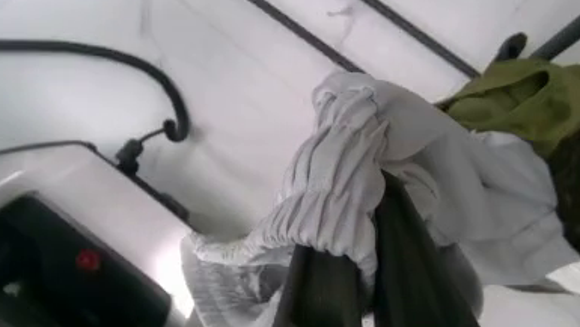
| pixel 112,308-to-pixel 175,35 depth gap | 32.0cm. |
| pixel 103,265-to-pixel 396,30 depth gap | 34.0cm. |
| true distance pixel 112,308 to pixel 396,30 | 75.2cm. |
